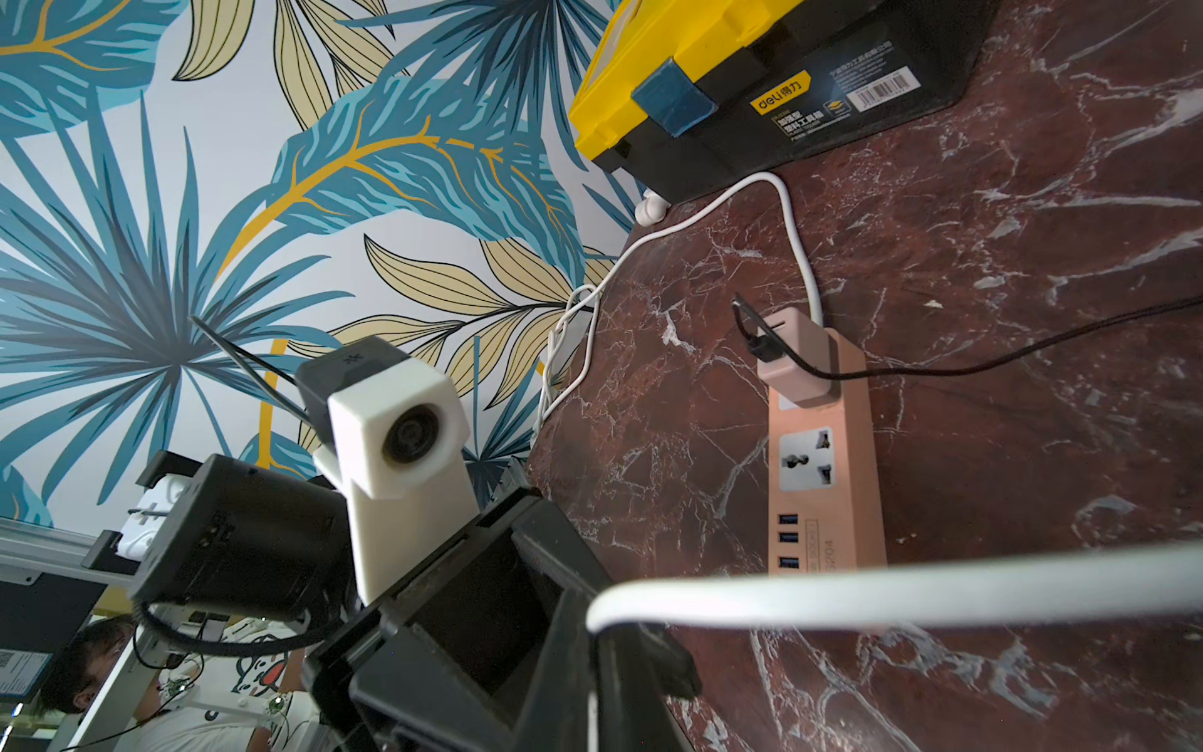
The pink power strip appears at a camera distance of 228 millimeters.
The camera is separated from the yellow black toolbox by 361 millimeters.
